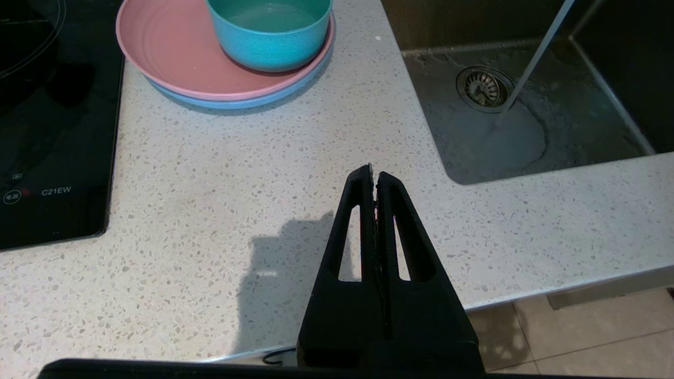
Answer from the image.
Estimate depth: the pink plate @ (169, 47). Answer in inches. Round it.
13 in.

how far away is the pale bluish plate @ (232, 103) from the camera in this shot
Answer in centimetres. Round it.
31 cm.

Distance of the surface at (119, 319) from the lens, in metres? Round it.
0.25 m.

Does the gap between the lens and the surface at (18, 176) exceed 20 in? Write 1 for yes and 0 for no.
0

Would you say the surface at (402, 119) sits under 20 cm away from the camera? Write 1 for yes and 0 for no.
0

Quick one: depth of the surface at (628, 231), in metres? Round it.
0.31 m.

